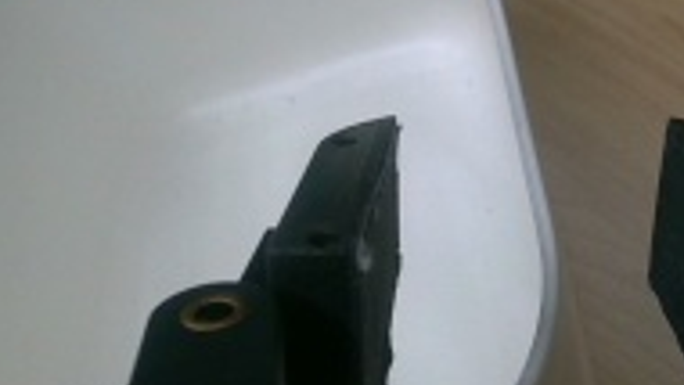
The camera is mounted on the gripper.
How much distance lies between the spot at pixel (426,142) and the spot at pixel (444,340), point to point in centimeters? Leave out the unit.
7.8
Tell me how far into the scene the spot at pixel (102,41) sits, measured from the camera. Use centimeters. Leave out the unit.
32.4
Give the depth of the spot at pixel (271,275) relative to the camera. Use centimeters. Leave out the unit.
7.5
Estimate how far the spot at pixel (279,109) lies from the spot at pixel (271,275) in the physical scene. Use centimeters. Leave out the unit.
26.4
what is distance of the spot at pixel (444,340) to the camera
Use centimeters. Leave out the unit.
25.8
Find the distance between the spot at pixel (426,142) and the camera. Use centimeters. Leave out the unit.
29.7
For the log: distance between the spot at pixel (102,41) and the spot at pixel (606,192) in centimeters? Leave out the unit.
20.6
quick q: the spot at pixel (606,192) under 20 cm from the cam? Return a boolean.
false
